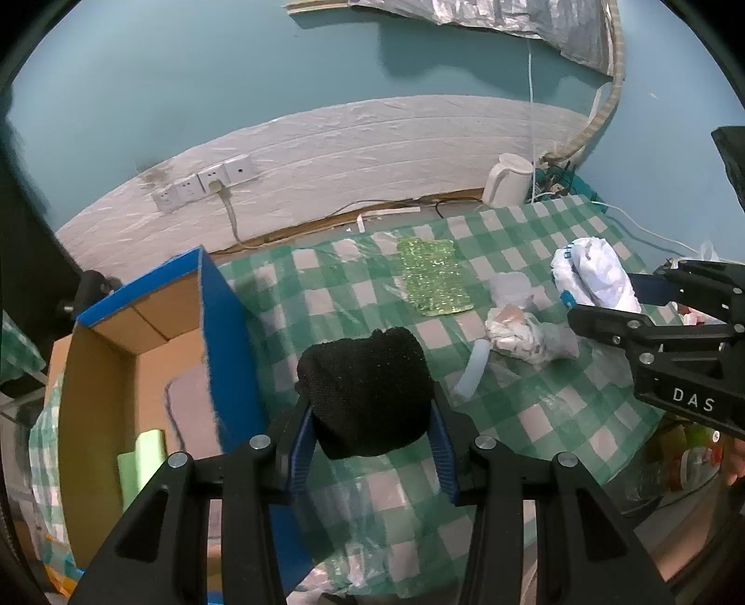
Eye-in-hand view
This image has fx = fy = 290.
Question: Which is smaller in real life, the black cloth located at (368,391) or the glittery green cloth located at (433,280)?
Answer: black cloth

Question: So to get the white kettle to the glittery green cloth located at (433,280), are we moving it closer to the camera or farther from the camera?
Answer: closer

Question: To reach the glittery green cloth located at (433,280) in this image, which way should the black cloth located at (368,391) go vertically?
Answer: up

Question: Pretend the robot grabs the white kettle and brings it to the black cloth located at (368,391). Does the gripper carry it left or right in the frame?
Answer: left

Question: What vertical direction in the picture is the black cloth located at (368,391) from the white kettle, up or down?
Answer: down

